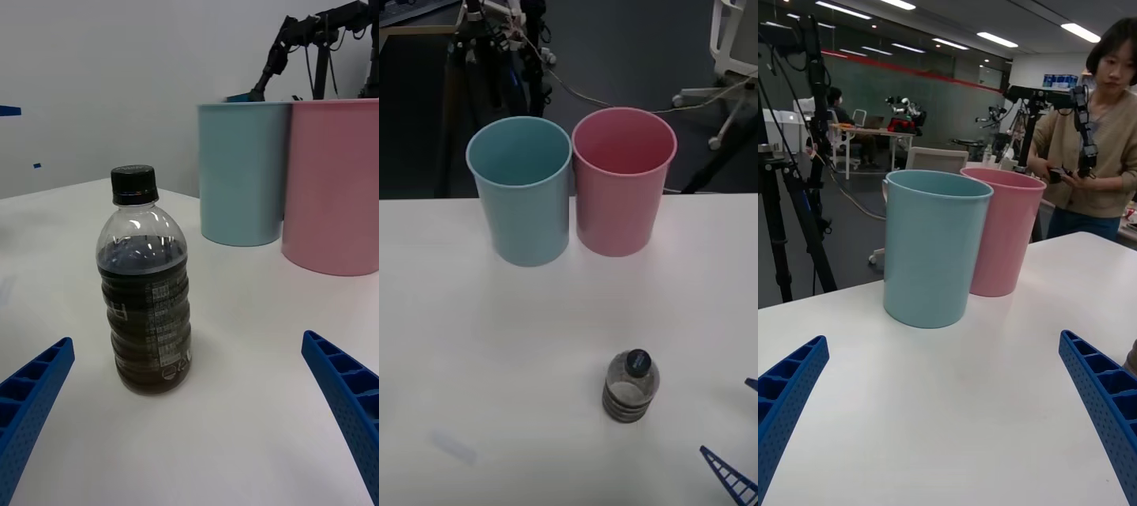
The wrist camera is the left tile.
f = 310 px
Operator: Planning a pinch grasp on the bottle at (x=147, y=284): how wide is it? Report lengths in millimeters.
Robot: 64 millimeters
